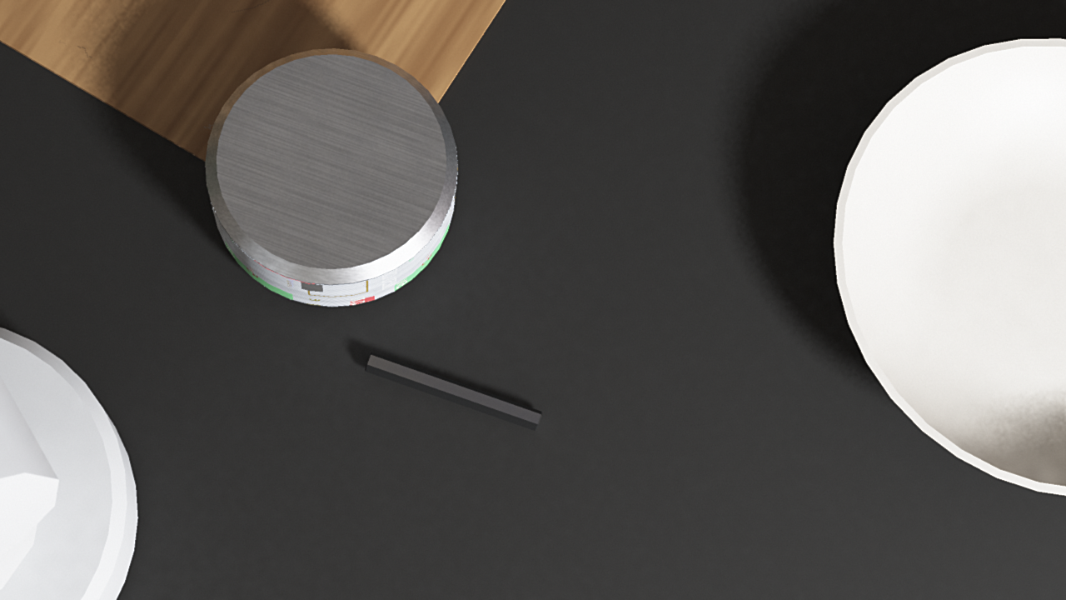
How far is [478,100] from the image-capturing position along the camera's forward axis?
0.655m

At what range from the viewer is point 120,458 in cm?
57.6

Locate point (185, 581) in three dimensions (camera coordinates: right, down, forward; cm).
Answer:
(-11.6, 9.3, 59.8)

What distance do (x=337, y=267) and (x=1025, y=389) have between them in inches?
9.71

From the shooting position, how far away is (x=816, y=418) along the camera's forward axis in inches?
24.88

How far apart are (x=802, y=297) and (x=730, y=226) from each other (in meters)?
0.036

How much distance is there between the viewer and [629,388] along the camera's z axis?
0.629 metres

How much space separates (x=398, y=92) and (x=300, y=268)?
0.070 m

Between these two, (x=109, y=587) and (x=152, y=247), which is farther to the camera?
(x=152, y=247)

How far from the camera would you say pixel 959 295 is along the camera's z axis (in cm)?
64.5

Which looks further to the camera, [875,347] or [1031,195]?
[1031,195]

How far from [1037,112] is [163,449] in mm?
335

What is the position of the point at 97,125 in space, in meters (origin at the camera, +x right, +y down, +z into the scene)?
(-0.155, -0.062, 0.640)

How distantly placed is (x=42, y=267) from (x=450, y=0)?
0.176m

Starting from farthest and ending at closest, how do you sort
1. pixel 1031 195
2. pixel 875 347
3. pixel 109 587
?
1. pixel 1031 195
2. pixel 875 347
3. pixel 109 587

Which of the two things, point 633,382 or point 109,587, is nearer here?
point 109,587

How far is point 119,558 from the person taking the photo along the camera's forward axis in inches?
22.54

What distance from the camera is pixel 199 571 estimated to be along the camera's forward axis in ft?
1.966

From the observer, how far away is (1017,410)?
2.076ft

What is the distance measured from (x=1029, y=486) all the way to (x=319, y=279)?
0.246 meters

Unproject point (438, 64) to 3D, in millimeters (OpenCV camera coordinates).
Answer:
(-34, -86, 656)

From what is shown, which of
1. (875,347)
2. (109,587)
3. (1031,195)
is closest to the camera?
(109,587)

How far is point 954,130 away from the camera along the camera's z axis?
0.653m
